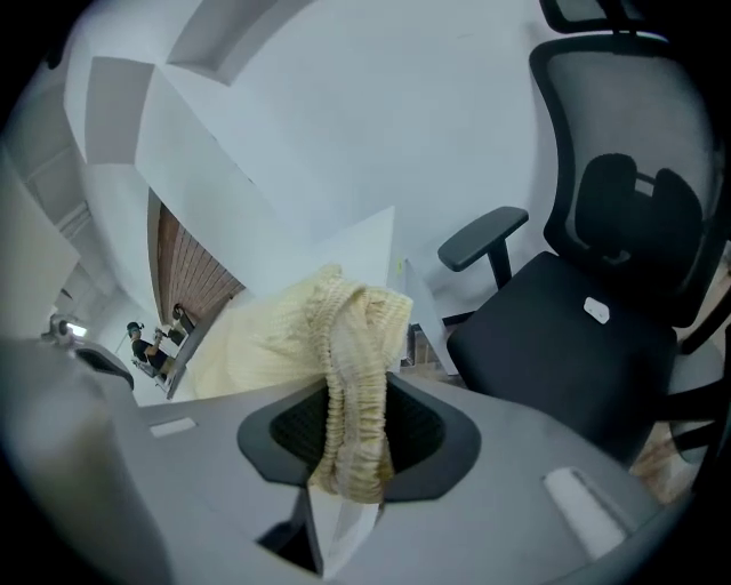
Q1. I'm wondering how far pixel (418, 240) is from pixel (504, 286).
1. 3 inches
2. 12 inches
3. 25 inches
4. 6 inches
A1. 2. 12 inches

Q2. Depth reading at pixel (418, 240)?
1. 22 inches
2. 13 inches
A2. 1. 22 inches

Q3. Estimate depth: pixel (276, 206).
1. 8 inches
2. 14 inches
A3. 2. 14 inches

